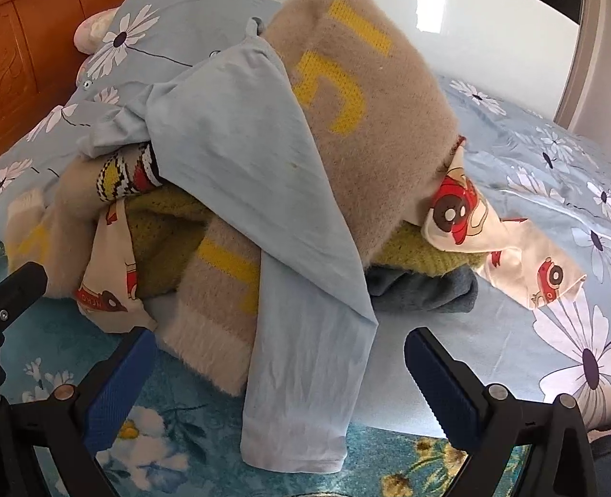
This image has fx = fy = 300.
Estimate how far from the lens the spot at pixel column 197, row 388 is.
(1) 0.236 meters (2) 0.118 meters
1

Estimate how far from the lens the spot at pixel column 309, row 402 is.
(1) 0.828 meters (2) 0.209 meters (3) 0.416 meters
2

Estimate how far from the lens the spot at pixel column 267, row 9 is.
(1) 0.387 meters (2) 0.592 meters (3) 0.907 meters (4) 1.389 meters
2

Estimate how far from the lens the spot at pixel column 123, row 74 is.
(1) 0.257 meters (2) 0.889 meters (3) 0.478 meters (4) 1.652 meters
3

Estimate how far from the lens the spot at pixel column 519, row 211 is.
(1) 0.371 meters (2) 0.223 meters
1

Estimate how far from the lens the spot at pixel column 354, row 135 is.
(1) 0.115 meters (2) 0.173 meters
2

